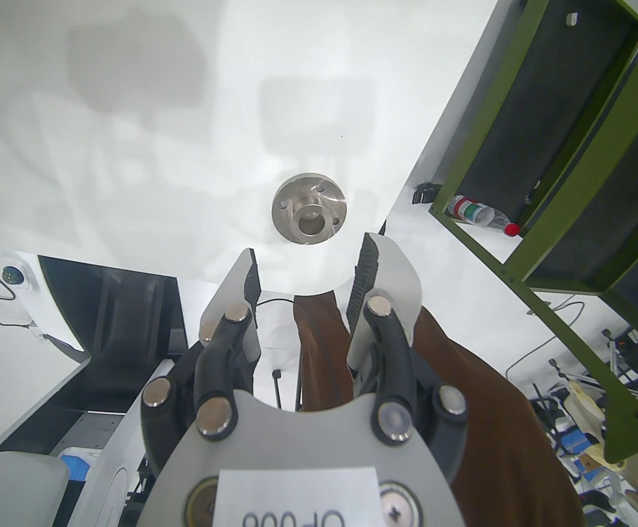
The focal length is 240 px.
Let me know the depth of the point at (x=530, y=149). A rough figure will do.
0.68 meters.

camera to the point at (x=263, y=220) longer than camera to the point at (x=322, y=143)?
Yes.

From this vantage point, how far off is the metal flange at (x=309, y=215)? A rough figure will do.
0.17 meters.

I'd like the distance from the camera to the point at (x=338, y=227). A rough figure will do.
0.18 meters.

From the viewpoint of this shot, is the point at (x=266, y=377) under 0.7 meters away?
No.

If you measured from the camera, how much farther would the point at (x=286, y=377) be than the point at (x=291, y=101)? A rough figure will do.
1.35 meters.

